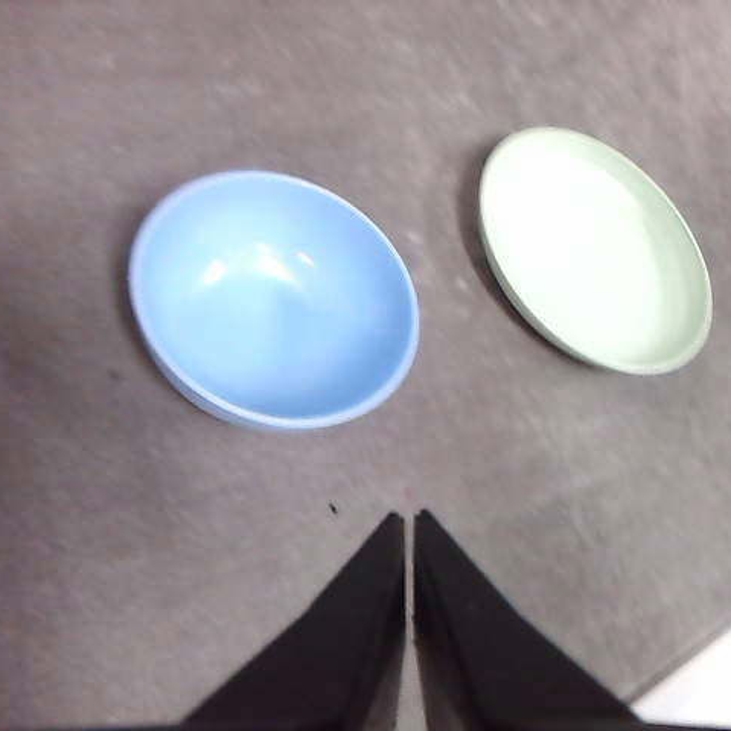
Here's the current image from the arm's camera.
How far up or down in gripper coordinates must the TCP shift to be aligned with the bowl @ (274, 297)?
2.5cm down
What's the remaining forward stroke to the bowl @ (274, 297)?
approx. 25.7cm
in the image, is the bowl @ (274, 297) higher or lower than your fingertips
higher
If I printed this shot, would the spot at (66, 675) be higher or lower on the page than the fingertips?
lower
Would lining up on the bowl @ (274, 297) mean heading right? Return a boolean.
false
